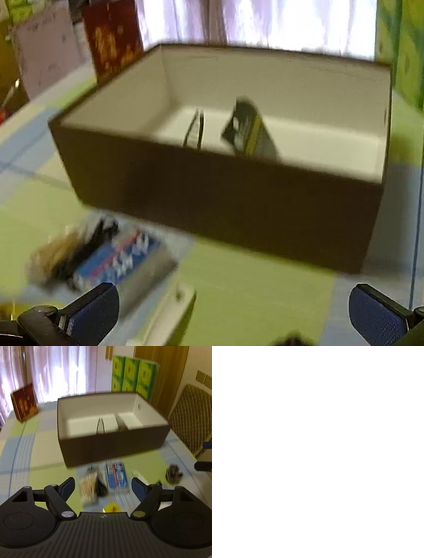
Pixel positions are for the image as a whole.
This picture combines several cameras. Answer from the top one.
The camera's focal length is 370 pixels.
**I need to know if the dark green card package at (247, 130) is closer than 160 millimetres to the camera. True or false?**
False

**I need to know if the white spoon at (165, 317) is closer than 600 millimetres to the camera. True or false?**
True

**I need to know if the surface at (351, 239) is closer than 560 millimetres to the camera. True or false?**
True

**I need to know if the surface at (254, 188) is closer than 710 millimetres to the camera. True or false?**
True

**I need to know if the surface at (118, 187) is closer than 200 millimetres to the camera. True or false?**
False

